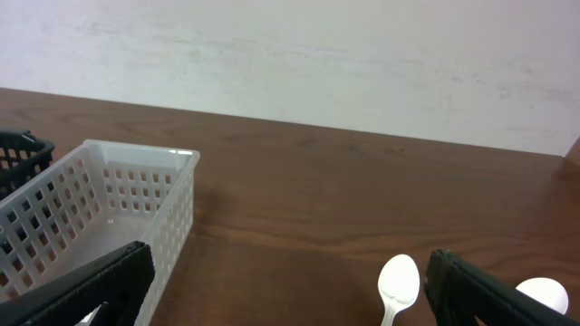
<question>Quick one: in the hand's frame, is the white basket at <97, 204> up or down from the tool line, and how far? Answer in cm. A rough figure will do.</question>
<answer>11 centimeters down</answer>
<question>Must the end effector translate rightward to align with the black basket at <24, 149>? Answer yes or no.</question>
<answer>no</answer>
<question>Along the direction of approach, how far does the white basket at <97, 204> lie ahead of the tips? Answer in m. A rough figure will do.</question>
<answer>0.21 meters</answer>
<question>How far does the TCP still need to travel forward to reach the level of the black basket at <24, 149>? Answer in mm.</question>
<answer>202 millimeters</answer>
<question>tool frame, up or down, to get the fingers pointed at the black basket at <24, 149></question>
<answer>down</answer>
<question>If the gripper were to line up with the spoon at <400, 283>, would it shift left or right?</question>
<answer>right</answer>
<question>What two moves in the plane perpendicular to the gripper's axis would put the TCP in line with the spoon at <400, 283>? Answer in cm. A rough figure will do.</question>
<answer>11 centimeters to the right, then 15 centimeters down</answer>
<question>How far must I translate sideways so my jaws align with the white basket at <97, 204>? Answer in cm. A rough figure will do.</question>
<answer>22 centimeters to the left</answer>
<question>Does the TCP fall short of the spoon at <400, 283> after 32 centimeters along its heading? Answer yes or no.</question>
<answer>no</answer>
